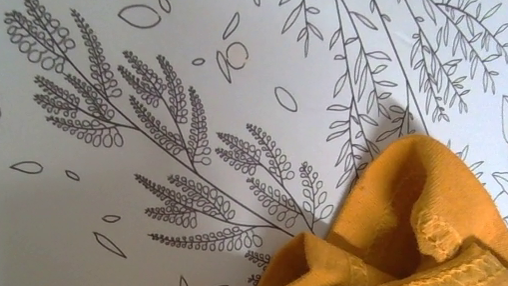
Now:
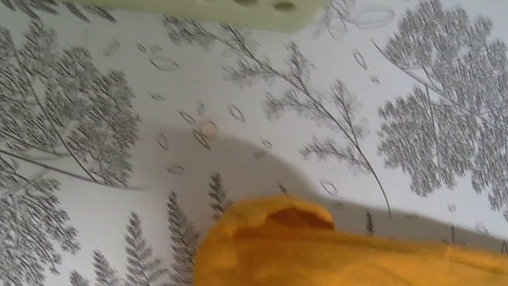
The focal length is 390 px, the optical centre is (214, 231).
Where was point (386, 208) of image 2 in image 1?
out of view
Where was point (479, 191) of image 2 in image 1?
out of view
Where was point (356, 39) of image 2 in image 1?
out of view
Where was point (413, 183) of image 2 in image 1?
out of view
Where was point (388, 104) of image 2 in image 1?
out of view
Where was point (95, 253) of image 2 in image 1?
out of view
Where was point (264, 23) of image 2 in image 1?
out of view
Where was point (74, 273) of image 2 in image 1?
out of view
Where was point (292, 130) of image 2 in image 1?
out of view
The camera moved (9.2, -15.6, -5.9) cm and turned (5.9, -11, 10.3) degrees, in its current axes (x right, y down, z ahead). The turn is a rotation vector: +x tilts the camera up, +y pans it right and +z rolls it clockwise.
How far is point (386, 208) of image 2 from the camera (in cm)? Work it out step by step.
Match in image 1: out of view, so can't triangulate
Depth by eye ≈ 17.7 cm
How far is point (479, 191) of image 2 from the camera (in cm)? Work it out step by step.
Match in image 1: out of view, so can't triangulate
Depth by eye ≈ 18.6 cm
